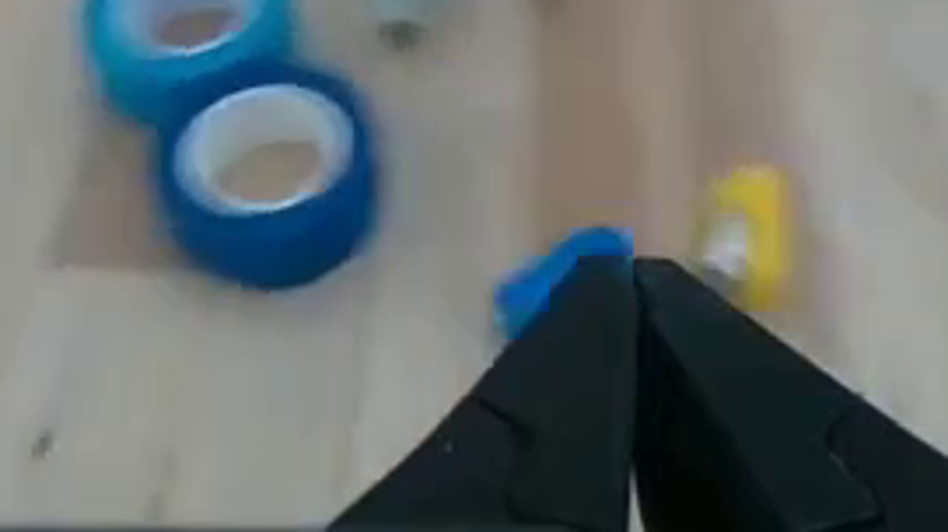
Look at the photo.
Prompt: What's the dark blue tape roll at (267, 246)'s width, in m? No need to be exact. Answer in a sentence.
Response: The width across the dark blue tape roll at (267, 246) works out to 0.06 m.

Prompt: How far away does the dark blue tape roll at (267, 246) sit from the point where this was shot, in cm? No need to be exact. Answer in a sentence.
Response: The dark blue tape roll at (267, 246) sits 30 cm from the camera.

